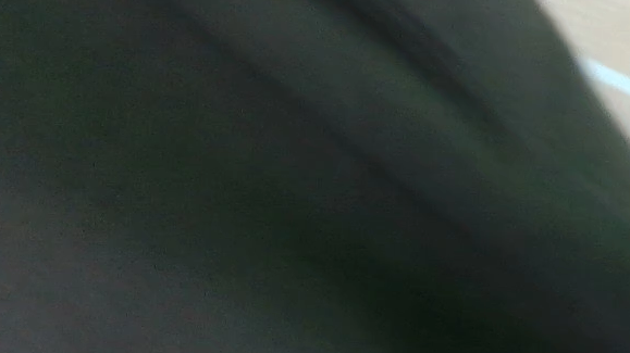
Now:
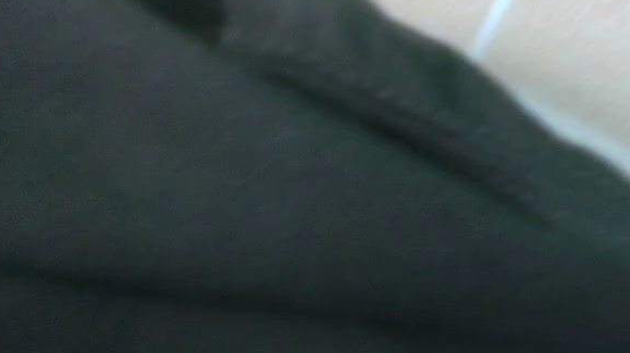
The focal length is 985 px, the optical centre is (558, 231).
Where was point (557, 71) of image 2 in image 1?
out of view
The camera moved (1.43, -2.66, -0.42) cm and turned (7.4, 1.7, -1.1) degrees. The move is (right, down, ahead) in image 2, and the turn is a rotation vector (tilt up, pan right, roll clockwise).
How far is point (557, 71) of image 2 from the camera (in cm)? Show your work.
In image 1: out of view, so can't triangulate
Estimated depth ≈ 17.9 cm
